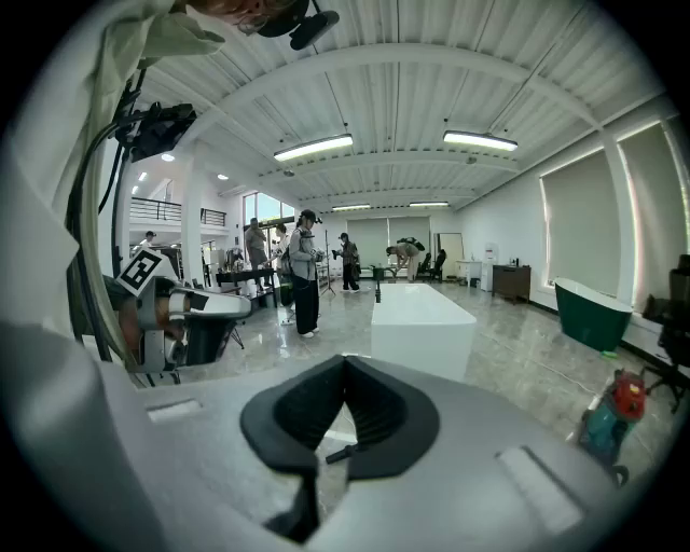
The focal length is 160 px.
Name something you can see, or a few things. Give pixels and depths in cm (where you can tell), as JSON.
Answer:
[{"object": "nozzle", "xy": [343, 453]}, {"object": "white block", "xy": [422, 325], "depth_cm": 92.9}]

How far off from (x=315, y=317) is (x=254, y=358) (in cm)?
86.9

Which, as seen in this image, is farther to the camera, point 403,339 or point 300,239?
point 300,239

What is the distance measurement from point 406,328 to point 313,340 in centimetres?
131.1

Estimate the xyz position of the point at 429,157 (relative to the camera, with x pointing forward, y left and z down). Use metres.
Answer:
(2.433, -1.535, -2.182)

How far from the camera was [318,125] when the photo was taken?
1.812 m

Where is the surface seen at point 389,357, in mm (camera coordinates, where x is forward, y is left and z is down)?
(999, -287, 548)

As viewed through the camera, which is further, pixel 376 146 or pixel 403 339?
pixel 376 146

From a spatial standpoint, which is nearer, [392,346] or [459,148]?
[392,346]

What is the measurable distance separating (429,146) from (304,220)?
2.567 m

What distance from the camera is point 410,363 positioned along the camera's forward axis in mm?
981

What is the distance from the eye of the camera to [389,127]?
187.4cm

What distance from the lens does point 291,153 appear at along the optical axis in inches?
78.85

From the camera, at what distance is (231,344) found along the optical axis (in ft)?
5.409

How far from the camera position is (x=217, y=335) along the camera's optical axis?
163 mm

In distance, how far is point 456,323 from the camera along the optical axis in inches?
35.01

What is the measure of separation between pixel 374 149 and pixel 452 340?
3.101 m

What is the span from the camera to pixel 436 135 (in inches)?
74.92
